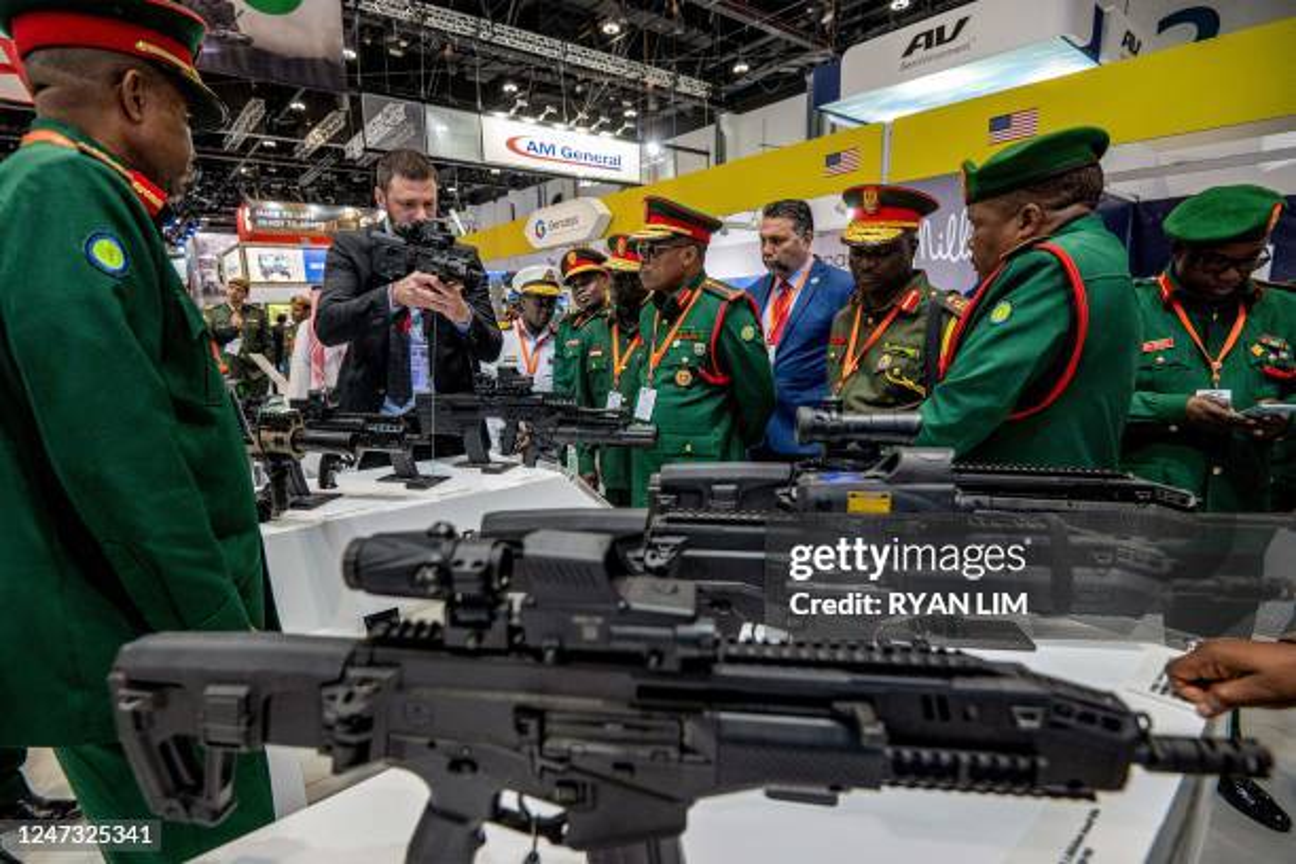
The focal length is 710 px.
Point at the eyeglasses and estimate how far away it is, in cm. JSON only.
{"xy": [1229, 263], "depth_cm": 139.4}
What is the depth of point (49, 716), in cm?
73.0
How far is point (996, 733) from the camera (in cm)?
56.4
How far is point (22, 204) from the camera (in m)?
0.708
